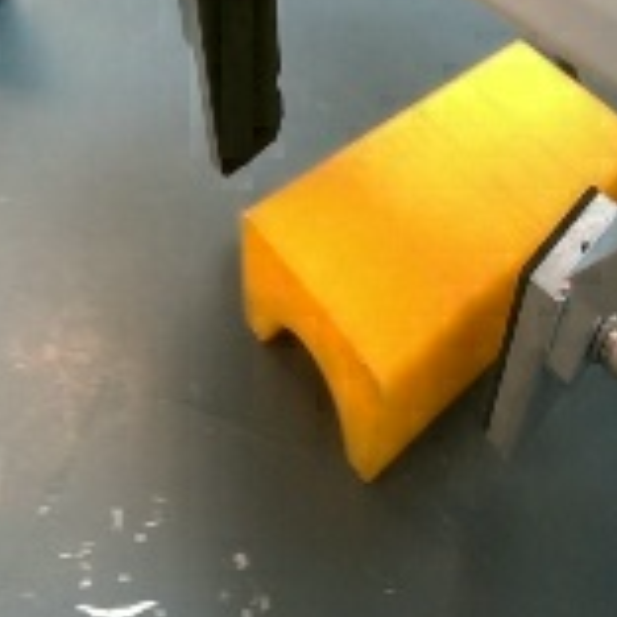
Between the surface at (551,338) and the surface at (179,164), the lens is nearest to the surface at (551,338).
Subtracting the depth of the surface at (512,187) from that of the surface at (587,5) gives -0.08 meters.
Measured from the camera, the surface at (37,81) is 0.21 meters away.
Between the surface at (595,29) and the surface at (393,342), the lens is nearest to the surface at (595,29).
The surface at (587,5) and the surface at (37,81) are 0.19 meters apart.
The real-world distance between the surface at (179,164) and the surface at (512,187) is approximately 0.10 meters.
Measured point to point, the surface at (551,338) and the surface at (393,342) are 0.03 meters apart.
